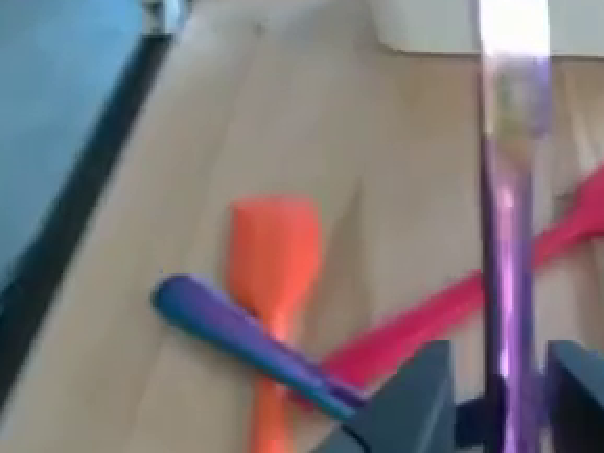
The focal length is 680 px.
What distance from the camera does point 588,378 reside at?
0.266ft

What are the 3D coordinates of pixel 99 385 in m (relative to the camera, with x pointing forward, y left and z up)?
(0.274, 0.075, -0.061)

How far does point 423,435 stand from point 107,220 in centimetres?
28.6

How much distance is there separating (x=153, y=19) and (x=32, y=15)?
197.5cm

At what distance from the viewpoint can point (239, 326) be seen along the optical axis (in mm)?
265

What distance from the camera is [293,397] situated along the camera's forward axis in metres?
0.251

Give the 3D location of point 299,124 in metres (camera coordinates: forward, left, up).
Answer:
(0.361, -0.001, 0.053)

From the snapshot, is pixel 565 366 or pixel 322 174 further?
pixel 322 174

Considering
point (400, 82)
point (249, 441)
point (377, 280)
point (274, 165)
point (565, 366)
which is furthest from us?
point (400, 82)

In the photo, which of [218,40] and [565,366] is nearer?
[565,366]

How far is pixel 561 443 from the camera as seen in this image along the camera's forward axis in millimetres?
87

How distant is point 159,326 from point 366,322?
0.275 feet

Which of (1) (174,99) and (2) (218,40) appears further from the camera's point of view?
(2) (218,40)

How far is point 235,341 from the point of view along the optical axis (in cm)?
26.2

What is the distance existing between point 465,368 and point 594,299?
0.202 feet

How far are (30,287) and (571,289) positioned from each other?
22.9 centimetres

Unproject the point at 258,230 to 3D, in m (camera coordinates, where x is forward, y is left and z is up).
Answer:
(0.305, 0.018, -0.002)

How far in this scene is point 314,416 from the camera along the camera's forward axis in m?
0.245

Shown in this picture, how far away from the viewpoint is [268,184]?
0.334 meters

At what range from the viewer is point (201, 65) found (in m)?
0.412

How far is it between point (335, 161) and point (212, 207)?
62 millimetres

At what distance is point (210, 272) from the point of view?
0.302m

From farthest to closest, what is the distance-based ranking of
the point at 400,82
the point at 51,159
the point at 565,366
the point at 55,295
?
the point at 51,159 > the point at 400,82 > the point at 55,295 > the point at 565,366
